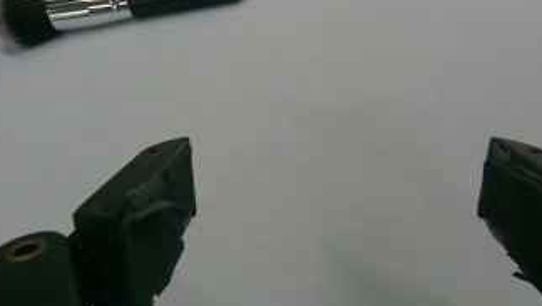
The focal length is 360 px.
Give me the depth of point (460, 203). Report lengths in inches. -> 6.0 in.
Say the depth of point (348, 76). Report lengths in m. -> 0.205 m.
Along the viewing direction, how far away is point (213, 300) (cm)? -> 14.4 cm.
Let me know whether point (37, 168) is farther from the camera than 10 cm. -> Yes.
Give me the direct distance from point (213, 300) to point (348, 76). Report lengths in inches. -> 5.3 in.
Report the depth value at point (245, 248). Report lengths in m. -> 0.155 m.
